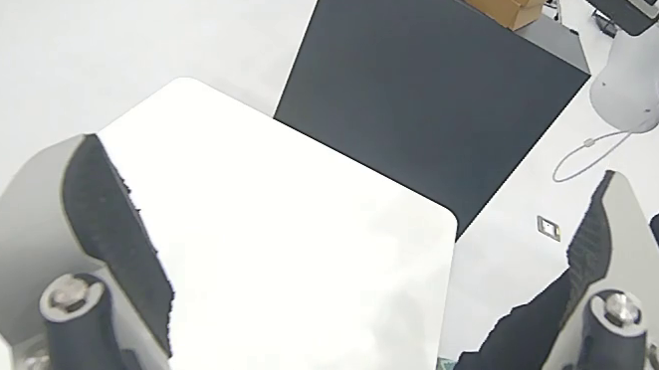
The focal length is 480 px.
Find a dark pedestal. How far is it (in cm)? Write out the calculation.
Position in the image: (404, 80)
Edges: (315, 5), (532, 144)
Size in the image = √((532 - 315)² + (144 - 5)²) = 258 px
Physical size ≈ 70.9 cm
Depth = focal length · physical size / size in the image = 480 · 70.9 / 258 = 131.9 cm
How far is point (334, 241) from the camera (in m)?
0.741
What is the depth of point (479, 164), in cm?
139.2
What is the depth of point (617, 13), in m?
0.324
